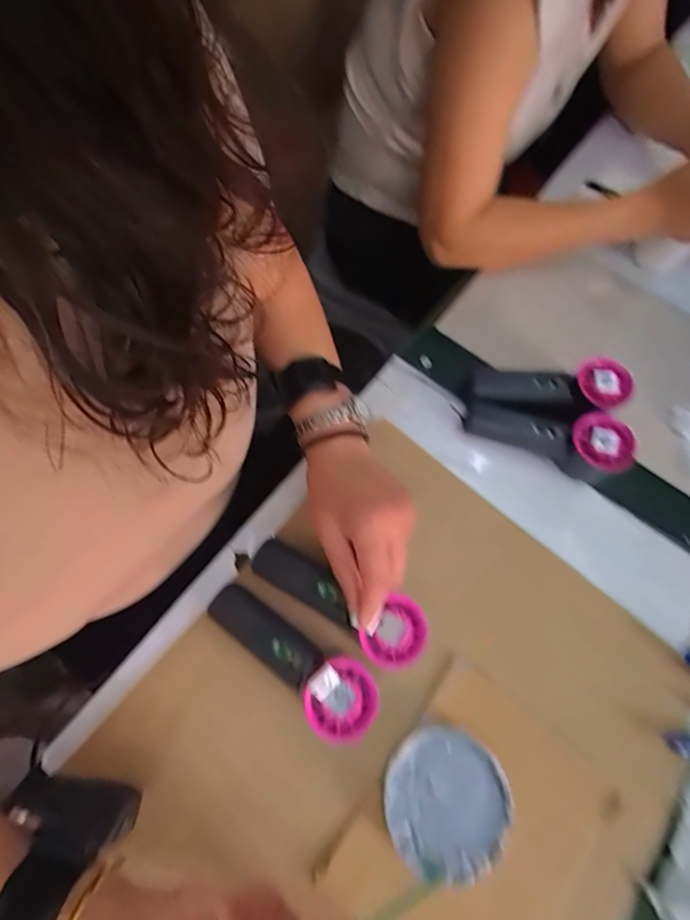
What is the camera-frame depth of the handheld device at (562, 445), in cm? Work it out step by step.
Edges: (464, 430), (636, 448)
True size across the line of sight ≈ 17.7 cm
Size in the image = √((636 − 464)² + (448 − 430)²) = 173 px
Focal length ≈ 430 px
Depth = focal length × true size ÷ size in the image = 430 × 17.7 ÷ 173 = 44.0 cm
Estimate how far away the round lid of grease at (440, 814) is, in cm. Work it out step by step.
Edges: (447, 724), (448, 886)
True size across the line of sight ≈ 13.3 cm
Size in the image = √((448 − 447)² + (886 − 724)²) = 162 px
Depth = focal length × true size ÷ size in the image = 430 × 13.3 ÷ 162 = 35.3 cm
